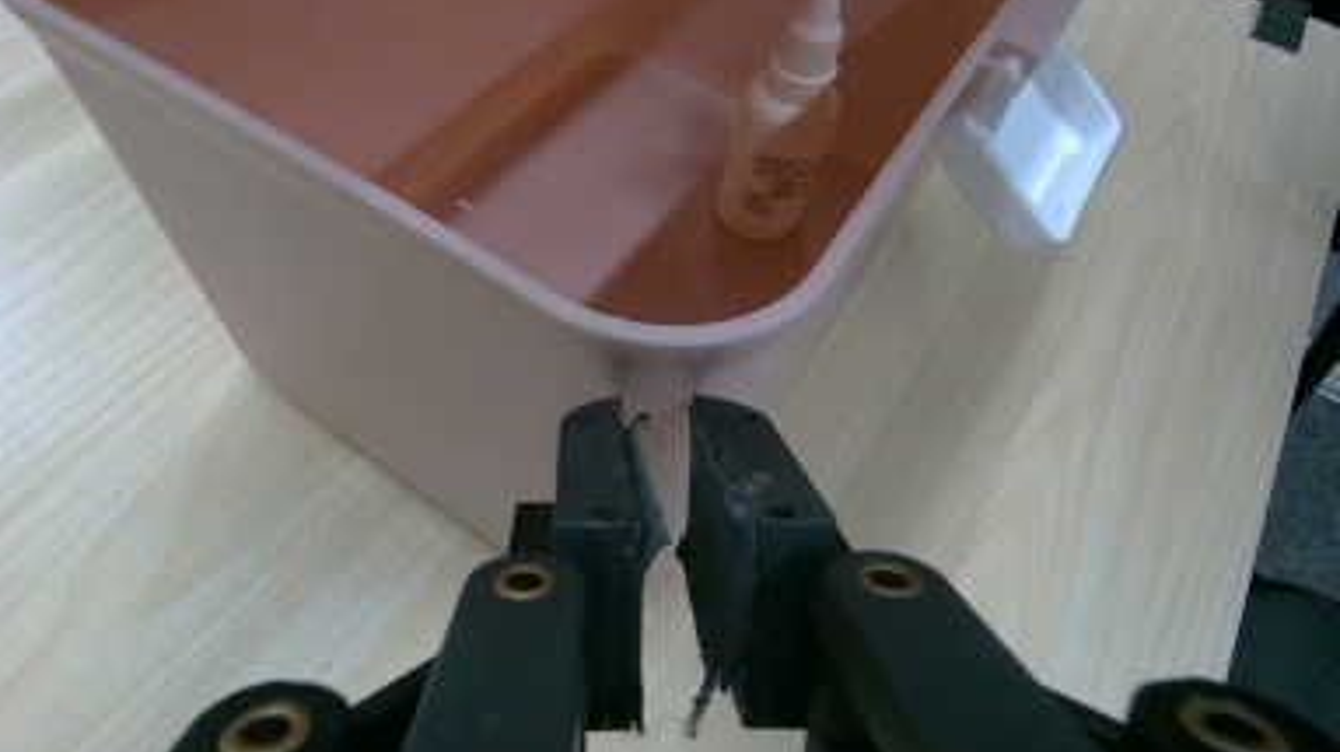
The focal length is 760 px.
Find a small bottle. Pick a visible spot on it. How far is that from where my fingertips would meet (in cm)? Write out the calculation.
Where the fingertips would meet: pixel (667, 449), depth: about 11.2 cm
Small bottle: pixel (792, 103), depth: about 22.5 cm
Forward = object depth - fingertip depth = 22.5 - 11.2 = 11.3 cm
Right of the fingertips: about 4.8 cm
Down from the fingertips: about -9.7 cm
Straight-line distance = sqrt(forward^2 + right^2 + down^2) = sqrt(11.3^2 + 4.8^2 + (-9.7)^2) = 15.6 cm
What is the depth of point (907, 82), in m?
0.259
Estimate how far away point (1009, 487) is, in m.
0.222
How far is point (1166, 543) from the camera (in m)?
0.215
